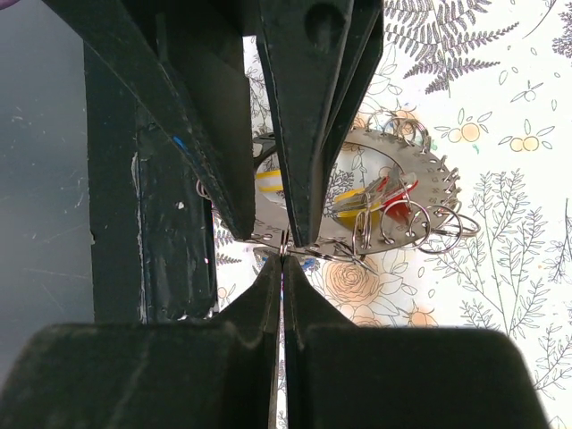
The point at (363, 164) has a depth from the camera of 254 millimeters.
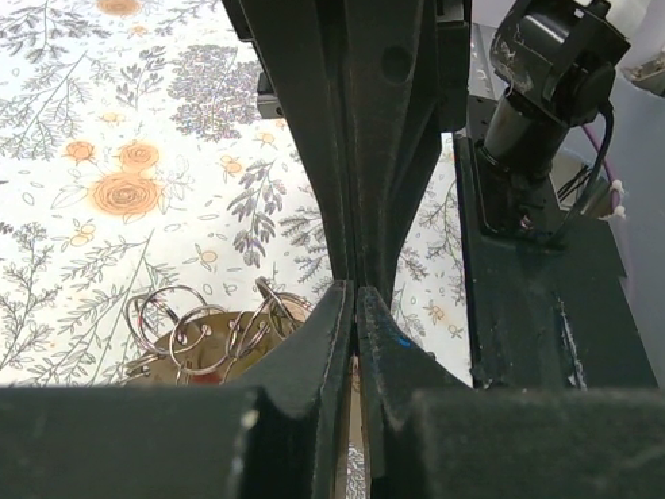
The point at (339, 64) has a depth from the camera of 137 millimeters.
